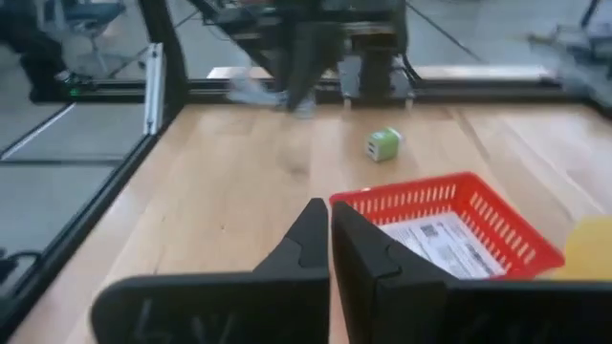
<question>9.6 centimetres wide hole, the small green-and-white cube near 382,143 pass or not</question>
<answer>yes</answer>
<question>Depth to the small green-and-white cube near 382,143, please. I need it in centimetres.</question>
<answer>approximately 40.9 centimetres</answer>
